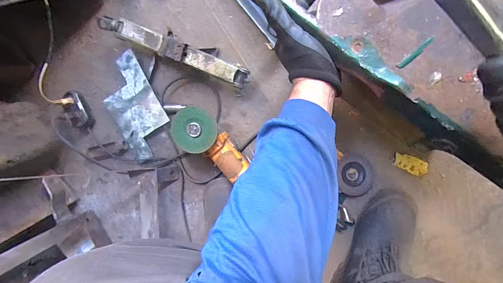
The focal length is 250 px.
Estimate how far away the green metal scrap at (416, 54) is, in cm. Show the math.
Endpoints: (397, 68), (434, 38)
True size: about 5.8 cm
Size in pixels = sqrt((434 - 397)^2 + (68 - 38)^2) = 48 px
Depth = focal length * true size / size in pixels = 250 * 5.8 / 48 = 30.2 cm
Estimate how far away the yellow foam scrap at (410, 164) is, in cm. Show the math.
Endpoints: (394, 158), (427, 171)
True size: about 7.9 cm
Size in pixels = sqrt((427 - 394)^2 + (171 - 158)^2) = 35 px
Depth = focal length * true size / size in pixels = 250 * 7.9 / 35 = 56.4 cm
